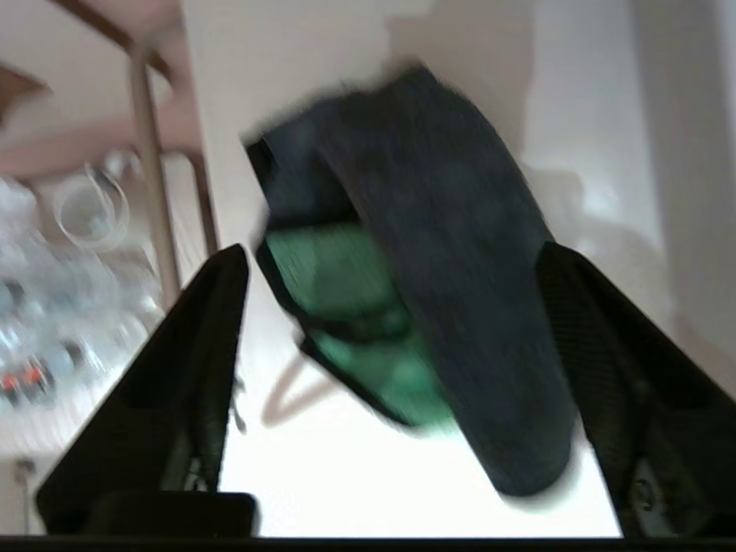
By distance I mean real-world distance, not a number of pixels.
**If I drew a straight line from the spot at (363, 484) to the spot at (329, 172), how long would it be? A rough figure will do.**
Approximately 17 centimeters.

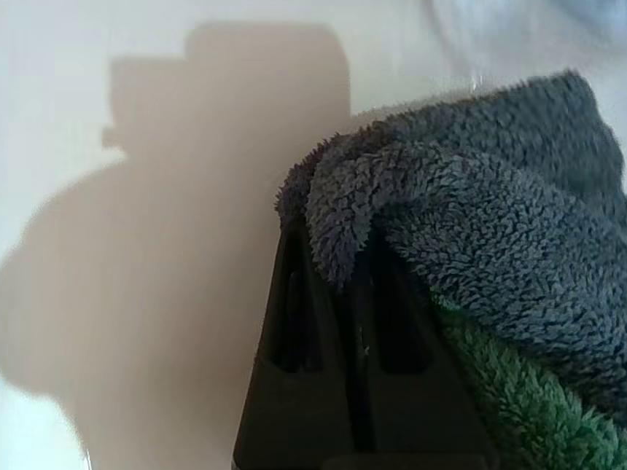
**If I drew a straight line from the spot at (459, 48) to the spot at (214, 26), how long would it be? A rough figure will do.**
Approximately 8 centimeters.

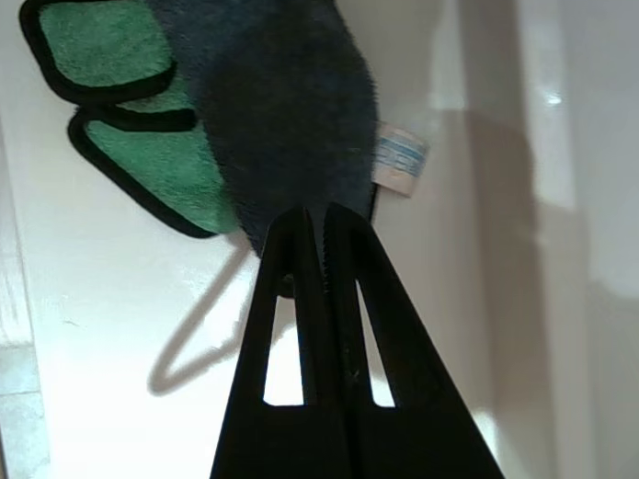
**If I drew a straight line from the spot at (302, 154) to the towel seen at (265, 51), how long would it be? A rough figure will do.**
Approximately 4 centimeters.

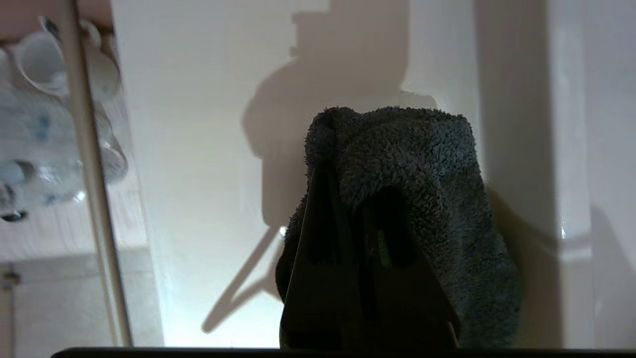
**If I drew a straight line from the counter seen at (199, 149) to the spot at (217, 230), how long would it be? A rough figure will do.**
Approximately 5 centimeters.

